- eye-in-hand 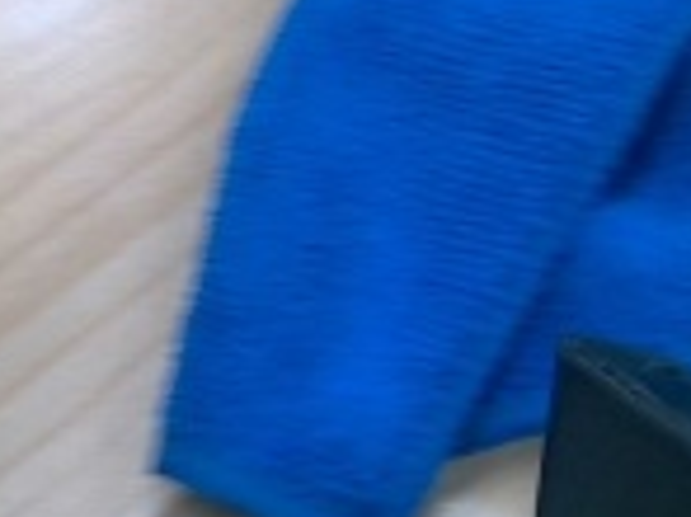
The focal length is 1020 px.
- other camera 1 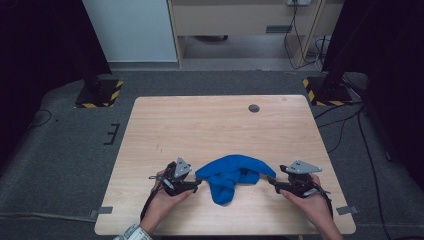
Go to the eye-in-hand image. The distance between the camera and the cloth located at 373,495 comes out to 12.6 cm.
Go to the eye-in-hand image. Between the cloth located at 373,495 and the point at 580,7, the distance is 8.3 cm.
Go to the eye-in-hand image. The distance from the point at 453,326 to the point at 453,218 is 1.7 cm.
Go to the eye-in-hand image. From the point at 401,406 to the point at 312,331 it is 1.6 cm.
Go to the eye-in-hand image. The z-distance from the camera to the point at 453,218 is 14.7 cm.
